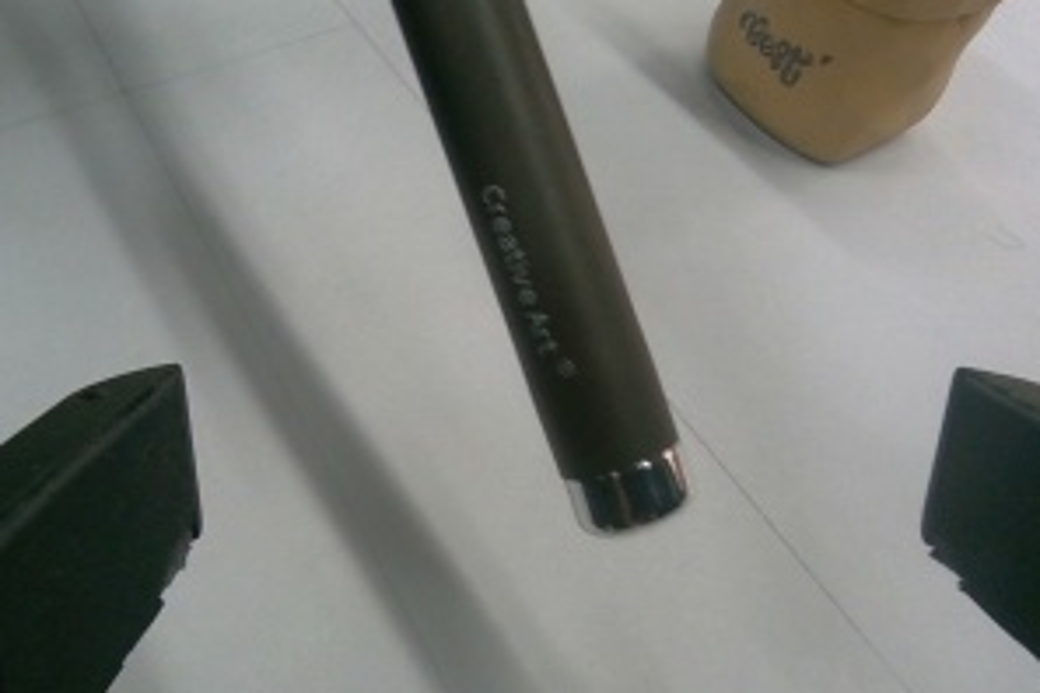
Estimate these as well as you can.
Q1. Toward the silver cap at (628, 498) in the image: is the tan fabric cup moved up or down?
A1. down

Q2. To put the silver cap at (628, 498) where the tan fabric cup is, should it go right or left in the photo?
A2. right

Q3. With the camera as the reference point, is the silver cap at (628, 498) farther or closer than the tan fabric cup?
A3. closer

